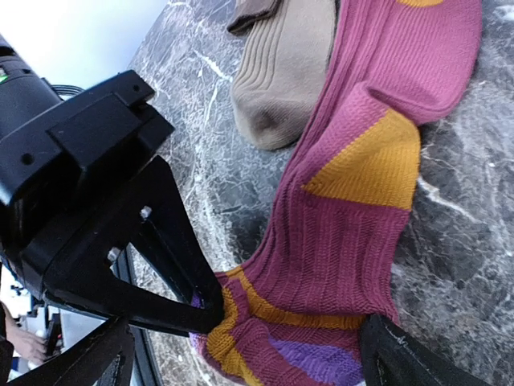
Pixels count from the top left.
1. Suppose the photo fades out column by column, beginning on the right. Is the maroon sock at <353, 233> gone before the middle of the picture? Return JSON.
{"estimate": "yes"}
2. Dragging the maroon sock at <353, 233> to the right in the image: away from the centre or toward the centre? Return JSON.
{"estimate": "away from the centre"}
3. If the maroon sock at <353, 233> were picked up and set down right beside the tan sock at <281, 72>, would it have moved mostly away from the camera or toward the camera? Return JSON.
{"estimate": "away from the camera"}
